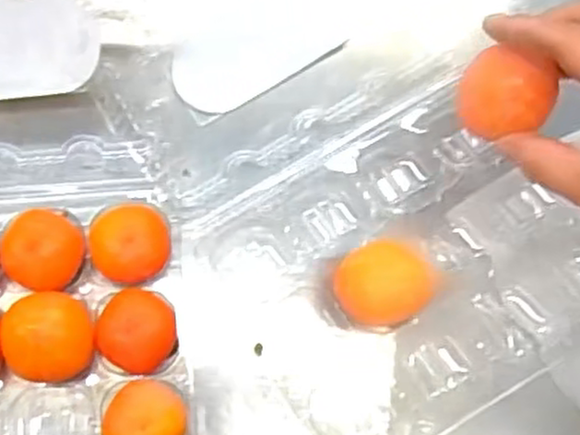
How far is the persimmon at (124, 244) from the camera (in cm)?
46.4
